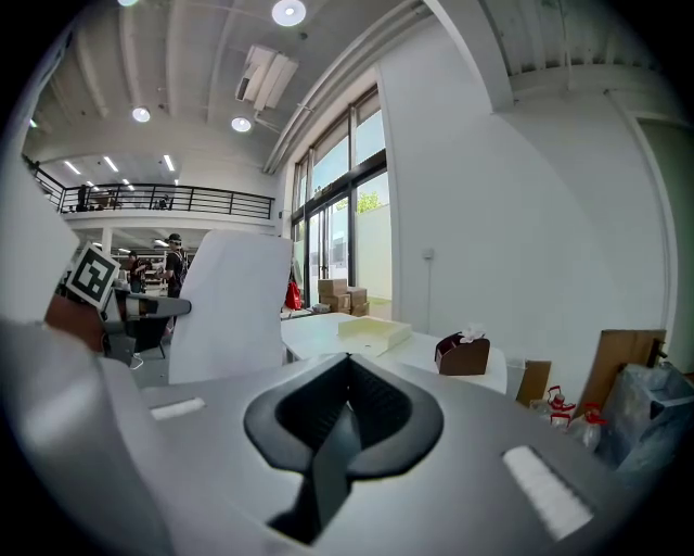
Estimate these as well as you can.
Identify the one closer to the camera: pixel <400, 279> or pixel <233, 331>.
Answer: pixel <233, 331>
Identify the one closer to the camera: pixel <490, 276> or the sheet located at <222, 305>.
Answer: the sheet located at <222, 305>
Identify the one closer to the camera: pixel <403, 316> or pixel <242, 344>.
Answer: pixel <242, 344>
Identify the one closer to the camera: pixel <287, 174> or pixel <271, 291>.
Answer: pixel <271, 291>
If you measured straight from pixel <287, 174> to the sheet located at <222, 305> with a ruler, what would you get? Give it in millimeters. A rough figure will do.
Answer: 5248 millimeters
